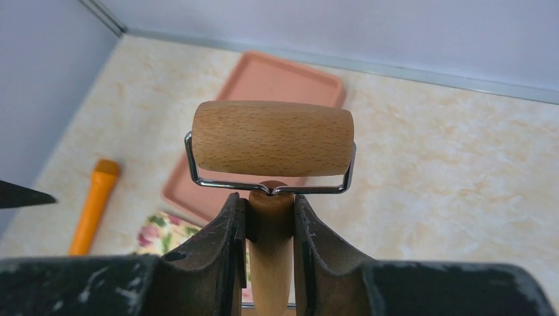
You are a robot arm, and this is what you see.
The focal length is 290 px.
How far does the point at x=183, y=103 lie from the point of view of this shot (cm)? Close to 63.8 cm.
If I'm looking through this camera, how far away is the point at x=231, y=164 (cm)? Approximately 11.3 cm.
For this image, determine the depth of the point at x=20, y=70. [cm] 64.1 cm or so.
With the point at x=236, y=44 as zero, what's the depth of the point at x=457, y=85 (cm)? -16.9 cm.
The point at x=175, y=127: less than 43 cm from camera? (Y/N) N
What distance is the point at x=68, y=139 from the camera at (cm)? 69.9 cm from the camera.
